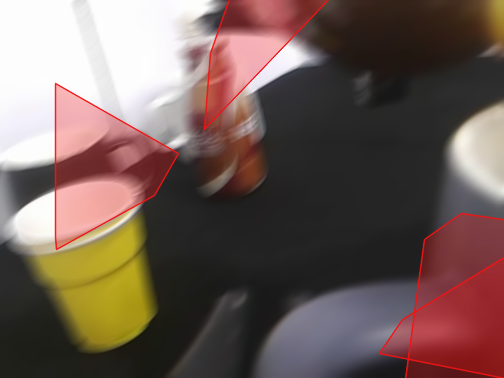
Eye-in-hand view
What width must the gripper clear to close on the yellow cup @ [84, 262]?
5.8 cm.

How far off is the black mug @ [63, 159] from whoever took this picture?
40.4 cm.

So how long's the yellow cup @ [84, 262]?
10.1 cm.

